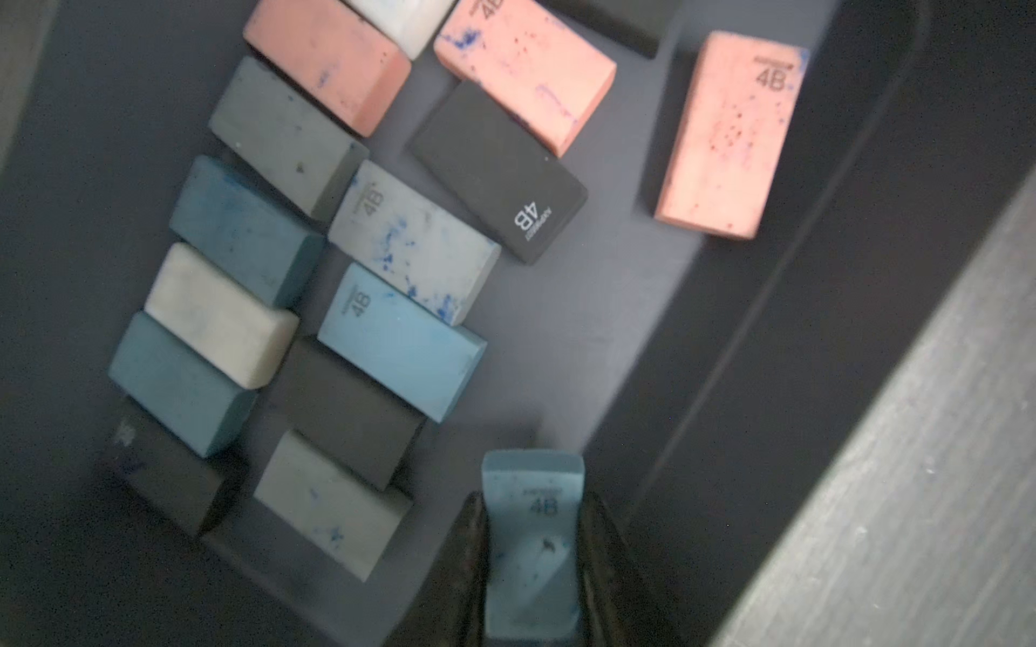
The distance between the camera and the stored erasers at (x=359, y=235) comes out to 0.103 metres.
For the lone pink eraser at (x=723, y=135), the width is 0.027 metres.
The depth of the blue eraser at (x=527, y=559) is 0.085 metres.
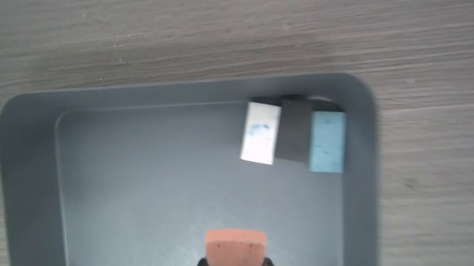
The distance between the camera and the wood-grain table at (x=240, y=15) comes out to 0.184 metres.
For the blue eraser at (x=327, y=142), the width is 0.026 metres.
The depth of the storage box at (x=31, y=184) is 0.180 metres.
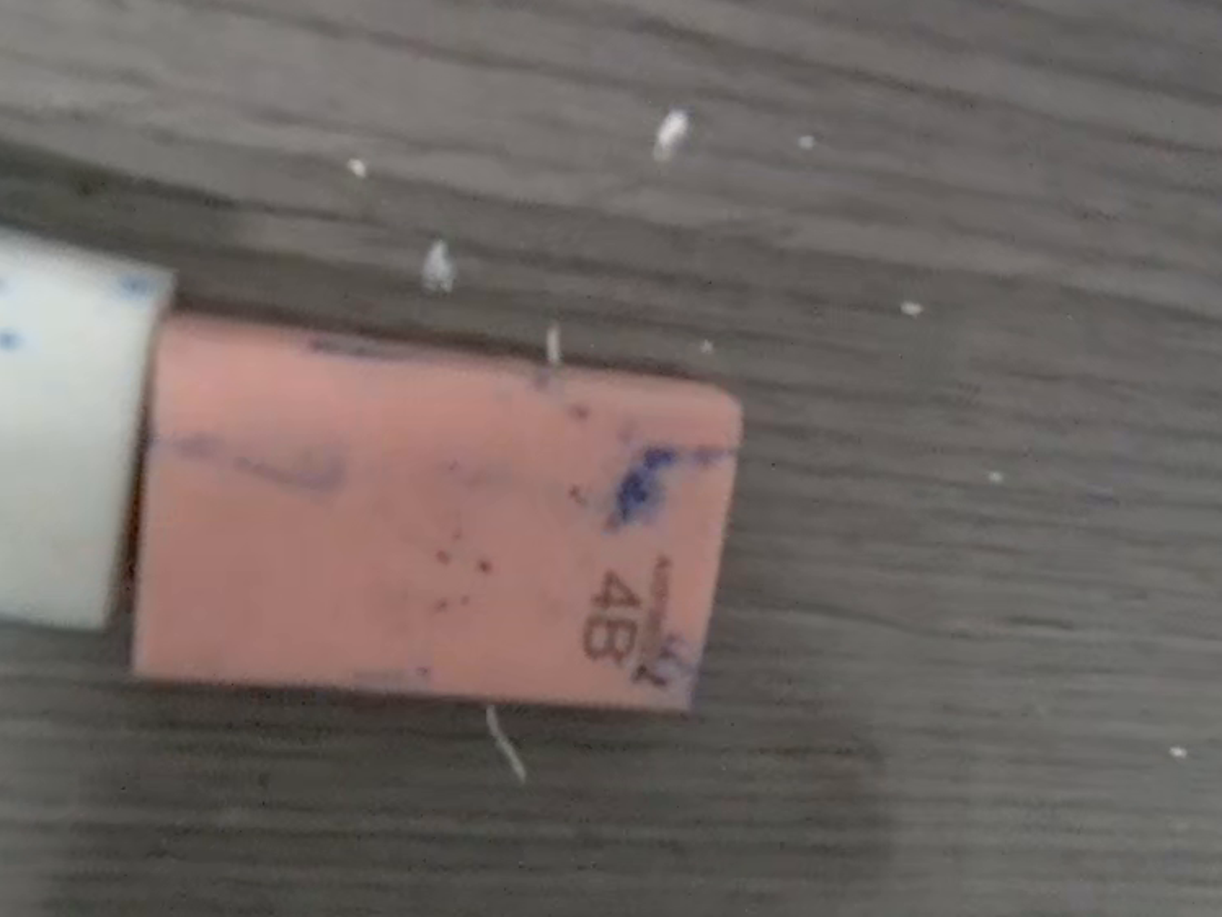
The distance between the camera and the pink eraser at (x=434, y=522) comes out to 0.083 metres.
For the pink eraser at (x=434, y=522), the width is 0.025 metres.
